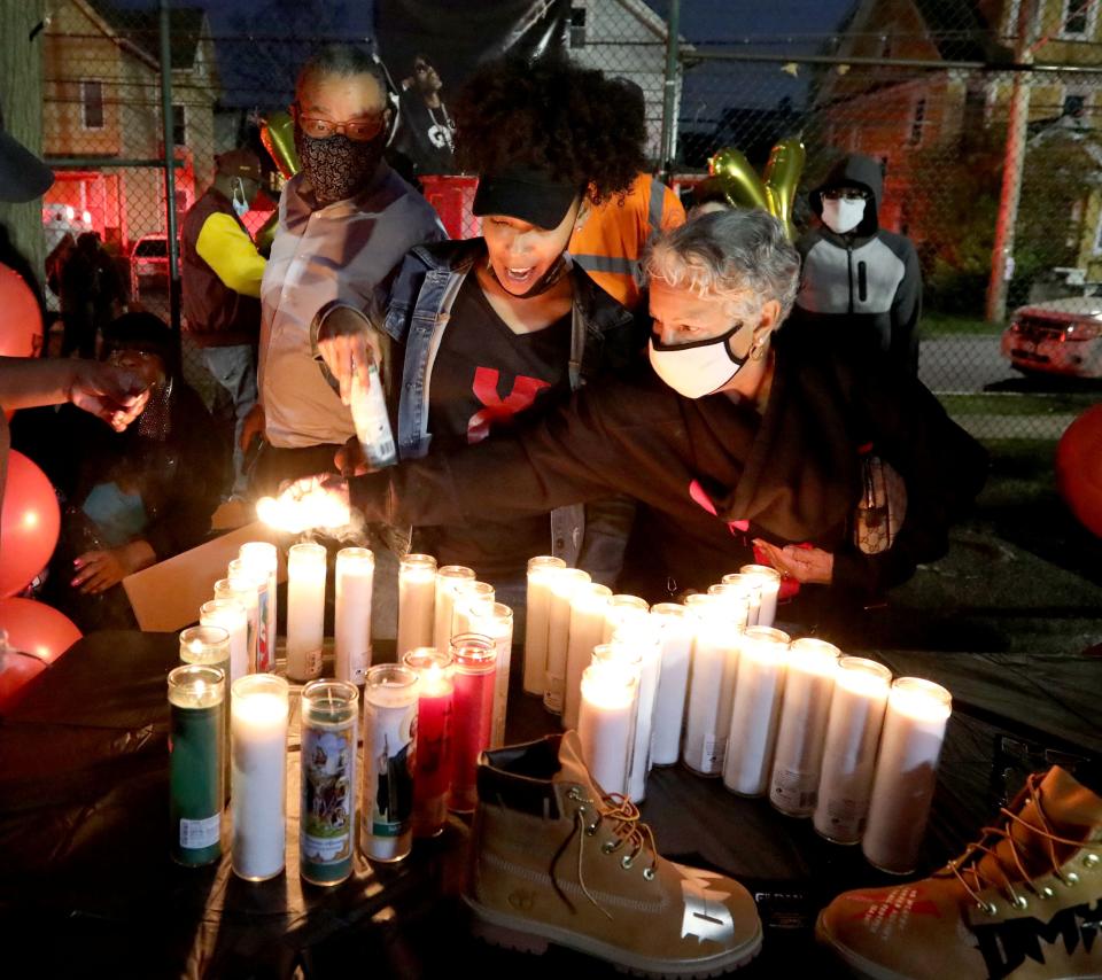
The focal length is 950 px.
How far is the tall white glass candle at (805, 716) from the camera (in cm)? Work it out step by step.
Opposite edges: (817, 638), (787, 815)
Physical span ≈ 38.0 cm
Apparent span = √((817 − 787)² + (815 − 638)²) = 180 px
Depth = focal length × physical span ÷ apparent span = 950 × 38.0 ÷ 180 = 200.6 cm
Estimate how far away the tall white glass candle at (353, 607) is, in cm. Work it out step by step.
Opposite edges: (355, 546), (350, 682)
Physical span ≈ 33.7 cm
Apparent span = √((355 − 350)² + (682 − 546)²) = 136 px
Depth = focal length × physical span ÷ apparent span = 950 × 33.7 ÷ 136 = 235.4 cm
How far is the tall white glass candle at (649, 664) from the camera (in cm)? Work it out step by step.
Opposite edges: (627, 616), (642, 801)
Physical span ≈ 39.3 cm
Apparent span = √((642 − 627)² + (801 − 616)²) = 186 px
Depth = focal length × physical span ÷ apparent span = 950 × 39.3 ÷ 186 = 200.7 cm
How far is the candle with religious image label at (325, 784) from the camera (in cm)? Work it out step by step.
Opposite edges: (330, 680), (328, 887)
Physical span ≈ 35.9 cm
Apparent span = √((330 − 328)² + (887 − 680)²) = 207 px
Depth = focal length × physical span ÷ apparent span = 950 × 35.9 ÷ 207 = 164.8 cm
